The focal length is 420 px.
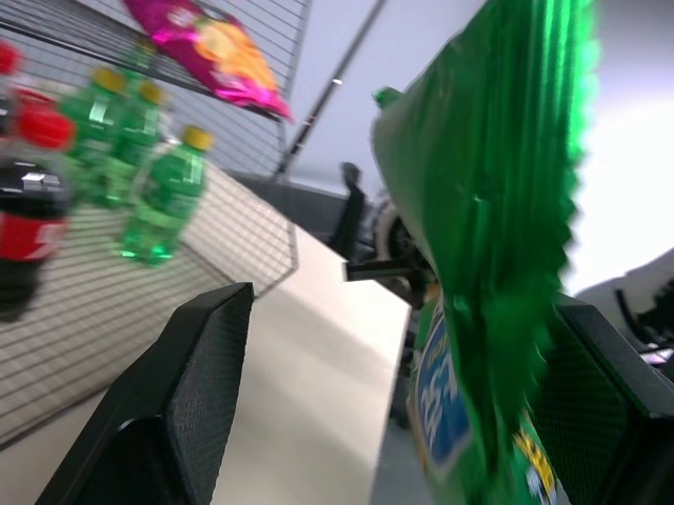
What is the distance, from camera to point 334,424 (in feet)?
1.353

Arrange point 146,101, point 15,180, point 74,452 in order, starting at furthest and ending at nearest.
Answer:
point 146,101, point 15,180, point 74,452

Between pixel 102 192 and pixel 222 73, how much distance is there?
22.0 cm

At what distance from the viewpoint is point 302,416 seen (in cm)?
39.6

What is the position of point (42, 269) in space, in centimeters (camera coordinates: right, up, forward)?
(-20.3, -0.9, 28.3)

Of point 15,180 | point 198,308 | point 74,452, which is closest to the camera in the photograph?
point 74,452

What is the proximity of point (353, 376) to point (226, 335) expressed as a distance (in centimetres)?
44.4

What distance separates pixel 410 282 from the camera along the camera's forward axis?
27.5cm

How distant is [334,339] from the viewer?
0.553 m

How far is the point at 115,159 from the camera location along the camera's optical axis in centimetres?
44.5

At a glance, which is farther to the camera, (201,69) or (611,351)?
(201,69)

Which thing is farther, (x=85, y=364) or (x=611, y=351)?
(x=85, y=364)

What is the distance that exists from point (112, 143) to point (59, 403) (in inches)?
10.59

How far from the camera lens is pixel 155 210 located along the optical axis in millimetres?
407

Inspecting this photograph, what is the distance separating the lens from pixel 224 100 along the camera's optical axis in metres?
0.335

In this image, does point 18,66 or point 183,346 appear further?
point 18,66

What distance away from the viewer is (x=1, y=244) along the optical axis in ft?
0.826

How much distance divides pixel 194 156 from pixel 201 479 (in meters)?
0.385

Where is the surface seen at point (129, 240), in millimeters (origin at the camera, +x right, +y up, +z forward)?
(-214, 17, 423)

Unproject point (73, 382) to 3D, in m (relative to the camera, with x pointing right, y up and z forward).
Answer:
(-0.185, -0.088, 0.287)

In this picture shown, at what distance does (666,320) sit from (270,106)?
38.1 cm

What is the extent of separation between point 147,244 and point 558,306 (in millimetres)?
420

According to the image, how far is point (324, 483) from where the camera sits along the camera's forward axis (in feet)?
1.125
